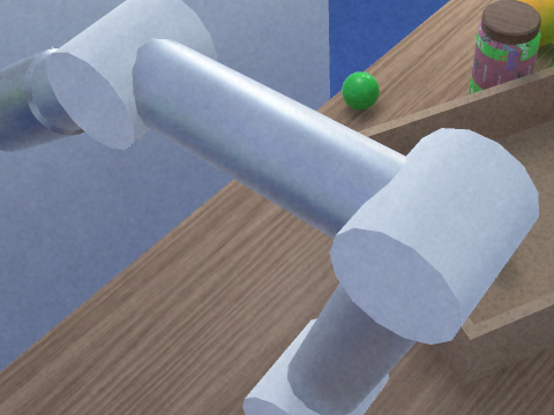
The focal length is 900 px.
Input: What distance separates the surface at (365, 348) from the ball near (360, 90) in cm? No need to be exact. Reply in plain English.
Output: The Euclidean distance from the surface at (365, 348) to the ball near (360, 90) measures 59 cm.
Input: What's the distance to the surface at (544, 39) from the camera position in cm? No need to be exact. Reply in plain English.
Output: The camera is separated from the surface at (544, 39) by 105 cm.
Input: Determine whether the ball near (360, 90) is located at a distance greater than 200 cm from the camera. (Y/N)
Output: N
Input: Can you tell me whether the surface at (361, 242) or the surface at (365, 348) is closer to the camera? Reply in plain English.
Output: In the depth comparison of the surface at (361, 242) and the surface at (365, 348), the closer one is the surface at (361, 242).
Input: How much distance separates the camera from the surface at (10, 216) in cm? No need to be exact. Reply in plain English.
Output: From the lens, the surface at (10, 216) is about 123 cm away.
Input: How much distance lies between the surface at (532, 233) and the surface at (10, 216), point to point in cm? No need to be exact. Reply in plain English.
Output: The 3D distance between the surface at (532, 233) and the surface at (10, 216) comes to 70 cm.
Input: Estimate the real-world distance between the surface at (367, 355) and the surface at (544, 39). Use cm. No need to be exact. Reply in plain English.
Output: The estimated distance from the surface at (544, 39) to the surface at (367, 355) is 72 cm.
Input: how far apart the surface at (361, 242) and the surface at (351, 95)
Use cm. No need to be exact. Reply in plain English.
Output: The distance separating the surface at (361, 242) and the surface at (351, 95) is roughly 65 cm.
